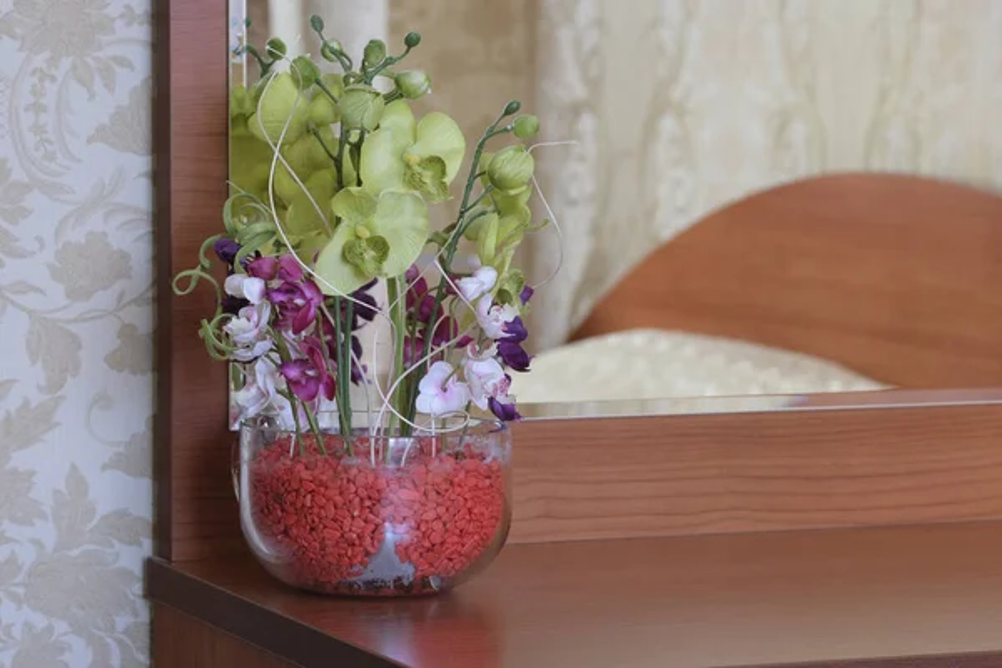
Physically, the flower arrangement is about 0.38 metres in length.
To fit around the artificial flower at (373, 237), the fingers should spread 0.08 metres.
The width of the flower arrangement is 0.21 metres.
The purple orchid flower at (309, 373) is approximately 0.04 metres in width.
At full length, the glass vase measures close to 0.18 metres.
